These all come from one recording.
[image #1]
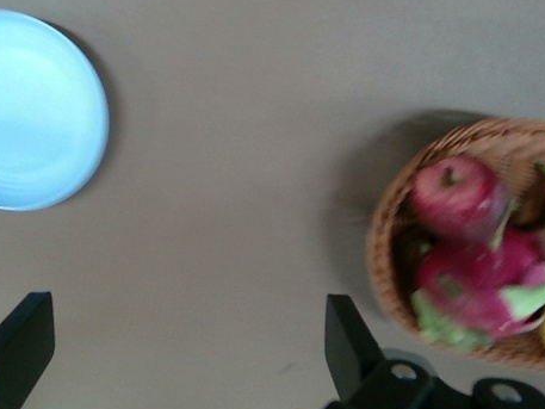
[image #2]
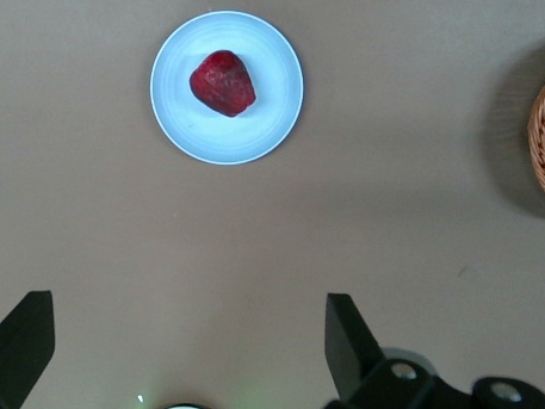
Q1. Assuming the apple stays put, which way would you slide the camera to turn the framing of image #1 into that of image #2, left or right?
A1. right

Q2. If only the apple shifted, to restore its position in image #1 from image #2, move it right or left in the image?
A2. right

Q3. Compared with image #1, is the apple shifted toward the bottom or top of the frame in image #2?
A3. top

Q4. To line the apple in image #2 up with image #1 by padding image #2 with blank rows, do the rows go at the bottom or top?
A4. top

